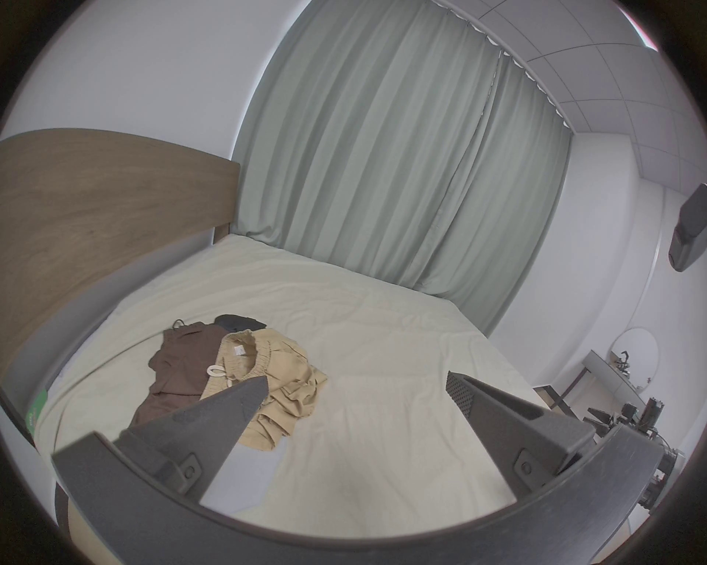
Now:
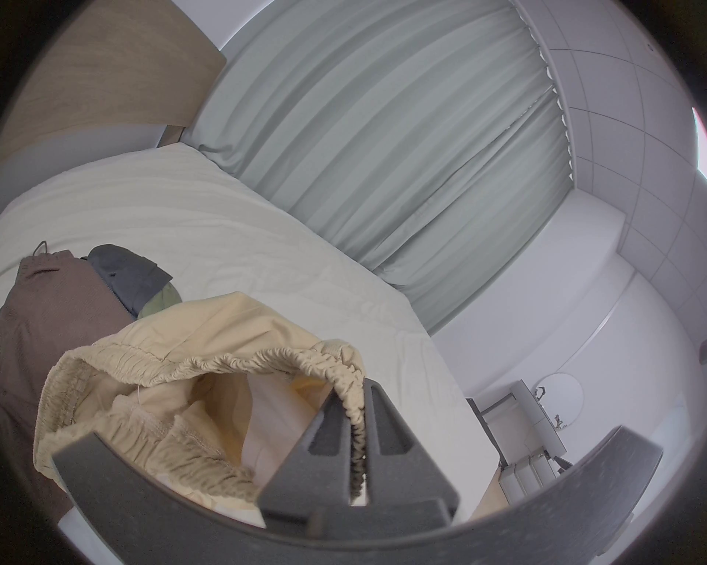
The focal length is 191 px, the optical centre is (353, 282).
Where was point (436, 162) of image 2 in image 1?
[432, 177]
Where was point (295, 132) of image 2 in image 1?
[313, 201]
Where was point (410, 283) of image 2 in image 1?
[451, 289]
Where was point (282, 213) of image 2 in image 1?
[324, 264]
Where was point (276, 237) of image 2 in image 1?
[323, 285]
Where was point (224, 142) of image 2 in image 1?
[263, 225]
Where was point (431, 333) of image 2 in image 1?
[489, 329]
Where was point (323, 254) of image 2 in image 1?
[363, 287]
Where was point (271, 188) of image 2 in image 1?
[309, 247]
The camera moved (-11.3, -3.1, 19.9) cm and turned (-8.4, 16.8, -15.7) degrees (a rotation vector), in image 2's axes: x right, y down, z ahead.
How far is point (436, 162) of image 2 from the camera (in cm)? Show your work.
Match in image 1: (432, 177)
Lens distortion: too large to triangulate
Depth by eye ≈ 105.0 cm
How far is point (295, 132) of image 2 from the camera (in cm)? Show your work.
Match in image 1: (313, 201)
Lens distortion: too large to triangulate
Depth by eye ≈ 81.6 cm
